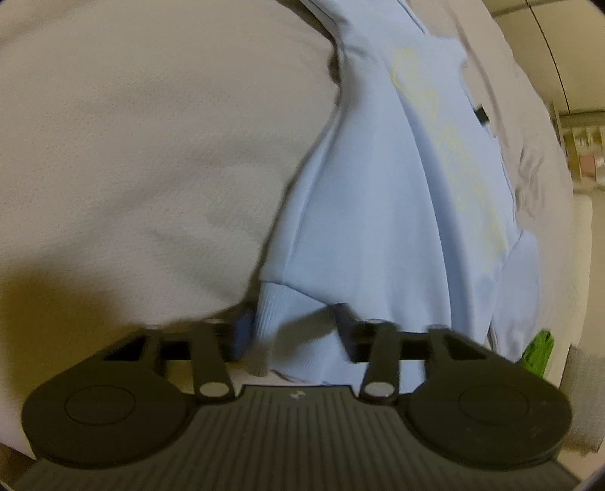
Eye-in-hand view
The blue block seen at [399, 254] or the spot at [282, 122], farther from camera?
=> No blue block visible.
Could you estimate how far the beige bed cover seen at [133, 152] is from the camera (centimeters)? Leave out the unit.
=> 11.7
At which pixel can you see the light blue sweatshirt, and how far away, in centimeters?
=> [396, 189], 18.5 centimetres
